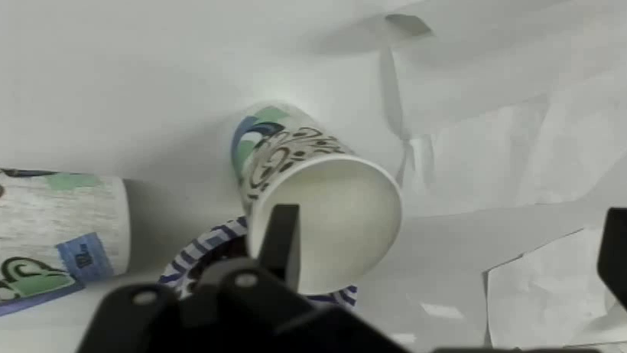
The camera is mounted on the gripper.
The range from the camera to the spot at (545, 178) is 49.6cm.
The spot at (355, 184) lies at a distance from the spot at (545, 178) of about 27.2cm.
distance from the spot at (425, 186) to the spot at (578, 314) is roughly 29.8cm
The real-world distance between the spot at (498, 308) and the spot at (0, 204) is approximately 45.5cm.
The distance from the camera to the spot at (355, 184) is 29.8cm.
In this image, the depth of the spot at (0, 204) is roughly 29.3cm.
